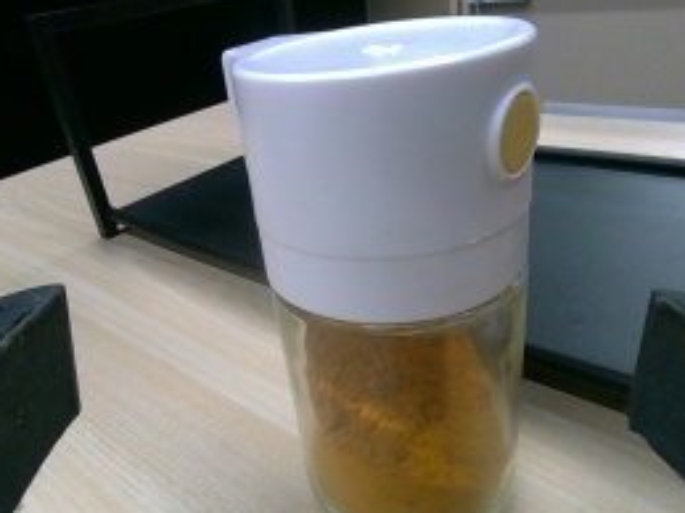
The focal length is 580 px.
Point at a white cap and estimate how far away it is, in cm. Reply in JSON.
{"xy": [387, 109], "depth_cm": 9.4}
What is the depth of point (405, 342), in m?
0.116
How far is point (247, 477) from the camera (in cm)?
18.8
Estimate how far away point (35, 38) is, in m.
0.317
